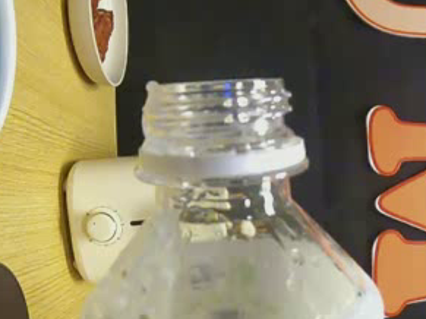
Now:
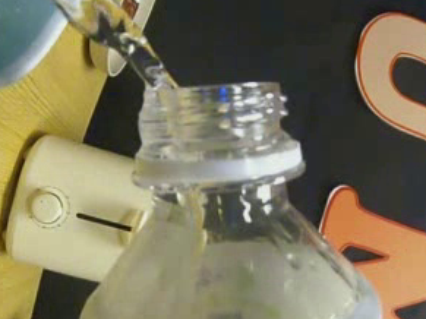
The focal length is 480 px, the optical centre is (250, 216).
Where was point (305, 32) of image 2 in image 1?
out of view
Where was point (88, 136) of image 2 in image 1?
[120, 148]
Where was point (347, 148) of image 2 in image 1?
[365, 72]
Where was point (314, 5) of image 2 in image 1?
out of view
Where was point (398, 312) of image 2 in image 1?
out of view
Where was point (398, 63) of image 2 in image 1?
out of view
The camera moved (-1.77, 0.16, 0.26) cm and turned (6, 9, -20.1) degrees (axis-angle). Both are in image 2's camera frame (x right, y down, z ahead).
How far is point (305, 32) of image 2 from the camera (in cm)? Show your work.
Same point in image 1: out of view, so can't triangulate
Estimated depth ≈ 71.1 cm
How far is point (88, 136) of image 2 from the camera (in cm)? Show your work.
Same point in image 1: (120, 148)
Lens distortion: too large to triangulate
Estimated depth ≈ 61.0 cm
